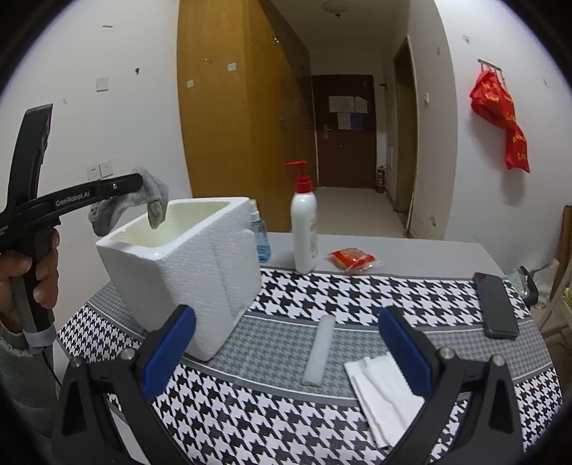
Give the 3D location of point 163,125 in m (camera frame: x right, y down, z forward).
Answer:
(-0.866, -0.831, 1.196)

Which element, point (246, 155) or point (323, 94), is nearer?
point (246, 155)

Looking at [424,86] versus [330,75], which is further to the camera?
[330,75]

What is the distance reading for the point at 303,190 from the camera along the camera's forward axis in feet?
1.154

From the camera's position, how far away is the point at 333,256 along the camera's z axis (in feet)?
1.412

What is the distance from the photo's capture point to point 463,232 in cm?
105.7

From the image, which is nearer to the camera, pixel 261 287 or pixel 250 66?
pixel 261 287

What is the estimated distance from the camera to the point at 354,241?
1.627ft

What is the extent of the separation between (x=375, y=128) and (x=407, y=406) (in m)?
3.848

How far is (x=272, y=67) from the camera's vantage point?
1.442 m

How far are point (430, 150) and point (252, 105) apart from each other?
4.402ft

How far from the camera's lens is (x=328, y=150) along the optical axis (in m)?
3.523

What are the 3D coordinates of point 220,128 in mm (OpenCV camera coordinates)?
(-456, -790, 1314)

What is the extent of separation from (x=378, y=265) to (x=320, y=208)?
2.544 meters

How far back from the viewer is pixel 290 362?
245mm

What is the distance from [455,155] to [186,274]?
1385 mm

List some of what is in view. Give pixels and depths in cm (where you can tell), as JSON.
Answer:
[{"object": "small blue spray bottle", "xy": [260, 236]}, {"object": "folded white cloth", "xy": [383, 390], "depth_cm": 18.0}, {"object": "black phone", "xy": [495, 304]}, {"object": "white foam stick", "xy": [319, 349], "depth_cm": 24.7}, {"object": "foam box", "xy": [200, 265], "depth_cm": 22.0}, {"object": "red snack packet", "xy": [352, 259], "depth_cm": 39.2}]

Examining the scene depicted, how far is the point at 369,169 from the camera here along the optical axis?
3.468 meters
